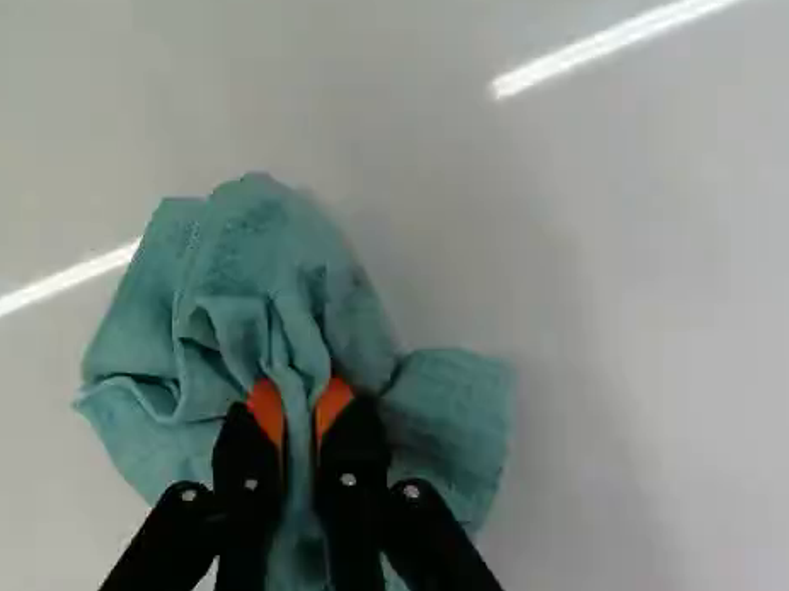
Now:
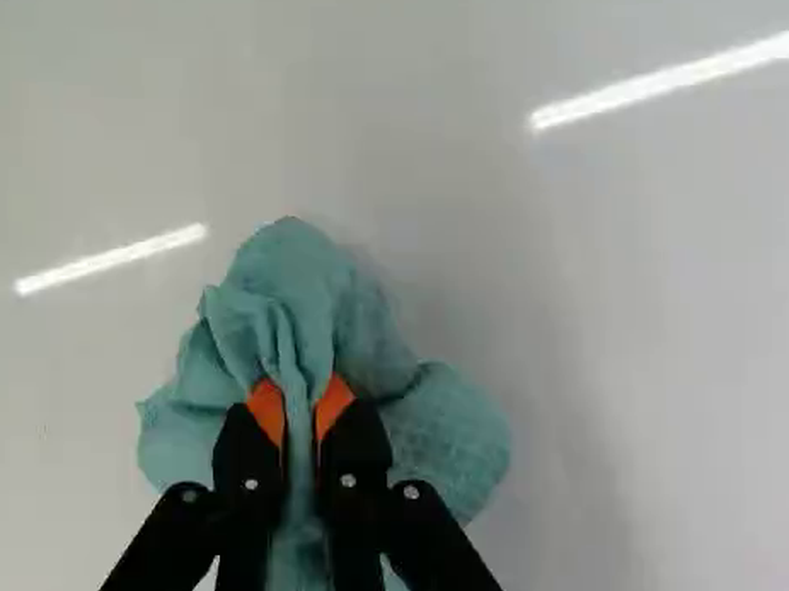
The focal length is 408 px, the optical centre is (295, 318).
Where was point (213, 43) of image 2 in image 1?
[65, 94]
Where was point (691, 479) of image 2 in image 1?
out of view
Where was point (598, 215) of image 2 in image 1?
[524, 284]
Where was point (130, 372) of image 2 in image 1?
[21, 489]
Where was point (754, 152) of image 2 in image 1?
[710, 192]
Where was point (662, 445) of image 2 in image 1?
[616, 556]
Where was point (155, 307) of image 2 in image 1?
[38, 414]
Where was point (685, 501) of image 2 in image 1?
out of view
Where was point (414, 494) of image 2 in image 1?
on the gripper
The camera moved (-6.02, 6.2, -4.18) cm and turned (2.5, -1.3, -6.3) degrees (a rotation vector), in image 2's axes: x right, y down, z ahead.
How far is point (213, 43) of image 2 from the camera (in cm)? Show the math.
In image 1: (65, 94)
Lens distortion: small
With the camera's turn undone = (65, 94) rotated by (-2.5, 1.3, 6.3) degrees = (106, 97)
Shift in x = 106 - 213 = -107 px
Pixels from centre = 106 - 295 = -189 px
Depth = (focal length × move right - pixels from centre × move ahead) / shift = (408 × (-6.02) - (-189) × (-4.18)) / (-107) = (-2456.16 - 790.02) / (-107) = -3246.18 / (-107) = 30.3 cm
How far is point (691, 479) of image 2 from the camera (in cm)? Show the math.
In image 1: out of view, so can't triangulate
Depth ≈ 20.8 cm
